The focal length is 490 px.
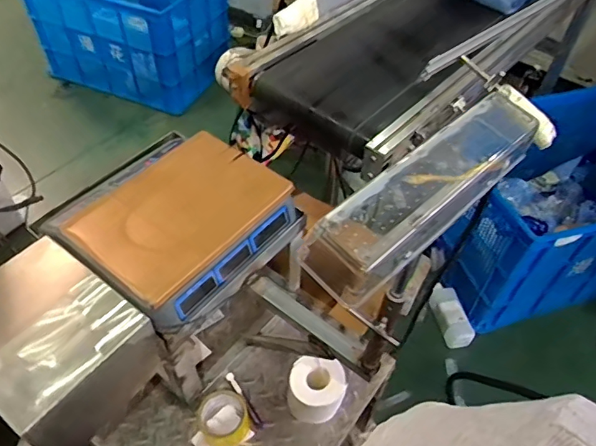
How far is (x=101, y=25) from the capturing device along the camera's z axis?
221.7 cm

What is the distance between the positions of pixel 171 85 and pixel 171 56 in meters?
0.135

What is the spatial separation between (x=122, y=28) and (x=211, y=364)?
5.710 feet

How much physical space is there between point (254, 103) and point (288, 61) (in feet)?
0.368

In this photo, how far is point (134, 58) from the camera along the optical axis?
2288mm

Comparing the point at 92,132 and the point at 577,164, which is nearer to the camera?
the point at 577,164

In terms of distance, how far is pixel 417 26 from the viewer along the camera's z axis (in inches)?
50.99

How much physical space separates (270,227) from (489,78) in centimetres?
50.9

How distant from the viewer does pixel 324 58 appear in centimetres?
100.7

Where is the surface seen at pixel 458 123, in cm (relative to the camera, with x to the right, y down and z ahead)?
(16.1, -9.9, 49.4)

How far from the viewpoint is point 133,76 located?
7.709ft

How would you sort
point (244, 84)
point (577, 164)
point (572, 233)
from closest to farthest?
point (244, 84)
point (572, 233)
point (577, 164)

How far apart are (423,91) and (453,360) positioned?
1032 mm

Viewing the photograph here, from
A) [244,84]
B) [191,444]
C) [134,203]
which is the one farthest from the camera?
[244,84]

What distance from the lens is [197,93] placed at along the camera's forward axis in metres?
2.363

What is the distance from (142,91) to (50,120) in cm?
47.6

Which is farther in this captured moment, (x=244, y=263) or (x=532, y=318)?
(x=532, y=318)

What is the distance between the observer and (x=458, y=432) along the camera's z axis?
0.760 ft

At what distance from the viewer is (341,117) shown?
3.098ft

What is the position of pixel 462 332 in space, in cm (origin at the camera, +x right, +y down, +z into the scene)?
(53.9, 35.8, 161.6)

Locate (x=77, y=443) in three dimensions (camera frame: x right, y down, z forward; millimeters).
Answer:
(-406, 407, 910)

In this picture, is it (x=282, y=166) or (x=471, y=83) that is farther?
(x=282, y=166)

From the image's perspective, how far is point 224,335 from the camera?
1101 millimetres
